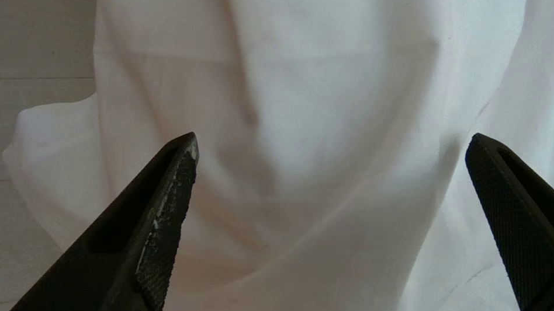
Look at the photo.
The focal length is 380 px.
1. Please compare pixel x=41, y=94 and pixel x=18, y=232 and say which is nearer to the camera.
pixel x=18, y=232
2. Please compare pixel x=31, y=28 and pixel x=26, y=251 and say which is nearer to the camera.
pixel x=26, y=251
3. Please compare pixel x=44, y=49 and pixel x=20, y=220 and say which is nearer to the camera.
pixel x=20, y=220
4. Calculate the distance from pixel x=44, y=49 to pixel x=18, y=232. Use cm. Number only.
36.0
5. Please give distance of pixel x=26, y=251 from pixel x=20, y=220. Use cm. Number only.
5.2
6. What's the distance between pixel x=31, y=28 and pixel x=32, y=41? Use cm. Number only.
3.2
